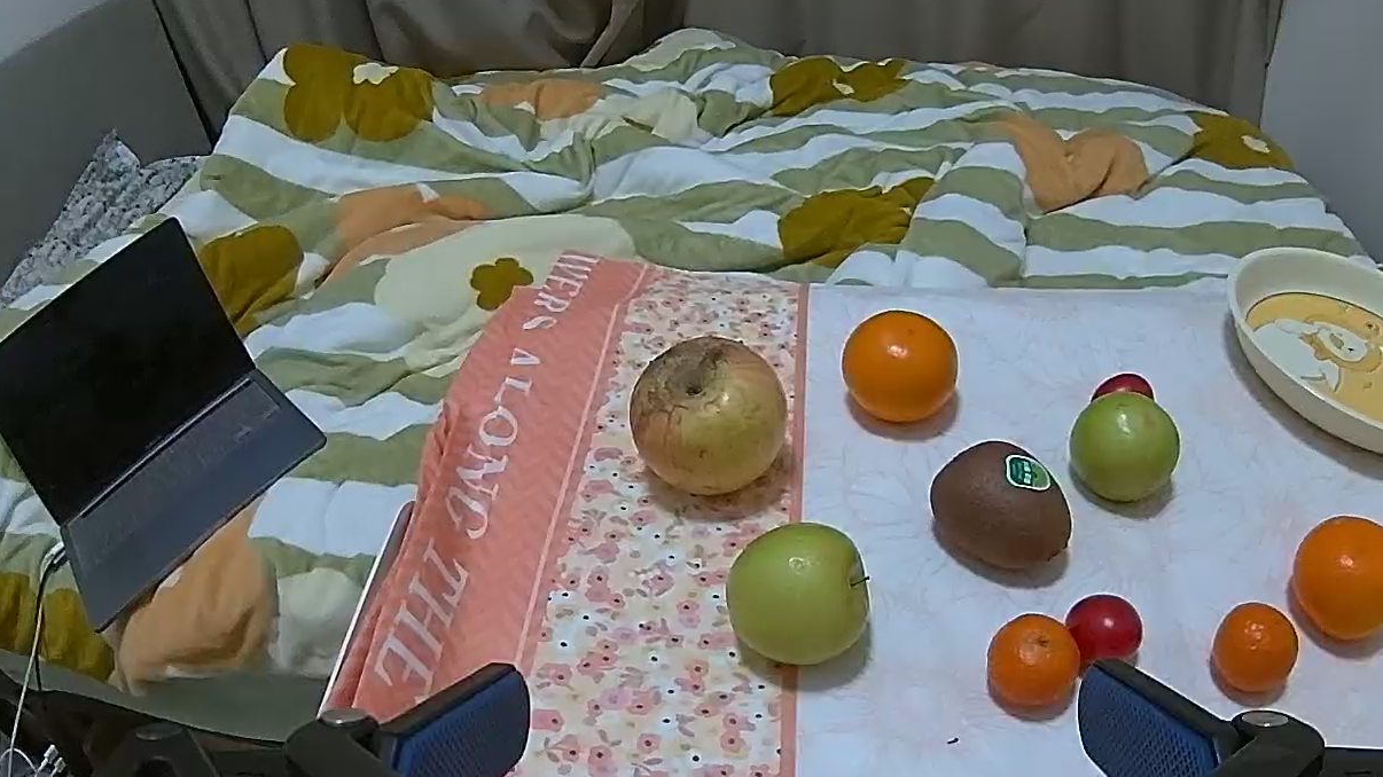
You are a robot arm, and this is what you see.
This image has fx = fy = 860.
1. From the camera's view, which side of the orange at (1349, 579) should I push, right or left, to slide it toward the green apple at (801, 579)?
Right
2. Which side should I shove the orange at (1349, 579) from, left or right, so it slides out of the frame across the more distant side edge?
Right
